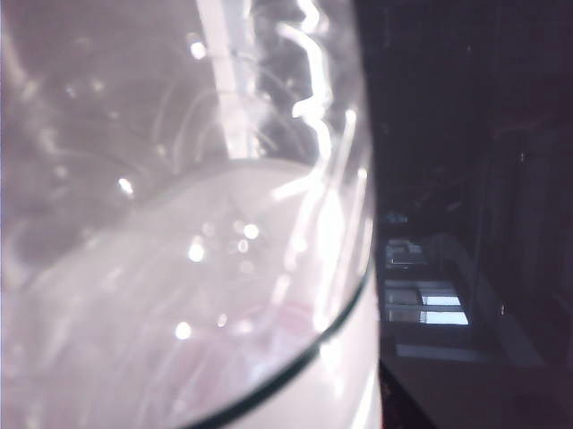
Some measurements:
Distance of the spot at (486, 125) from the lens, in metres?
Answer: About 0.344 m.
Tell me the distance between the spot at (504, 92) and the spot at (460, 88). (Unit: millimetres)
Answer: roughly 34 mm
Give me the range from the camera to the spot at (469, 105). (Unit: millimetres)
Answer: The camera is 349 mm from the spot at (469, 105).
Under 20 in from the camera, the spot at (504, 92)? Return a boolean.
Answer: true
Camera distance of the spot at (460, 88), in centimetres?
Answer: 35.1 cm.
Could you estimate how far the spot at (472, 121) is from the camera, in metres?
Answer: Maybe 0.348 m.
